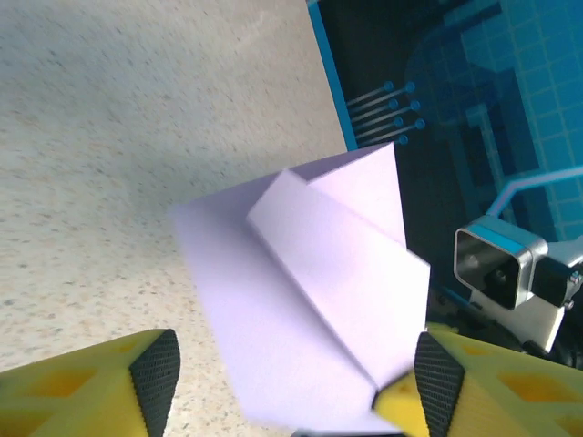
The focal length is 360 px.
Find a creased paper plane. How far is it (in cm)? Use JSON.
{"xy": [310, 291], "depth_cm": 14.1}
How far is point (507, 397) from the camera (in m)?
0.06
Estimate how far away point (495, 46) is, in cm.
59.9
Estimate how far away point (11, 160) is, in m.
0.26
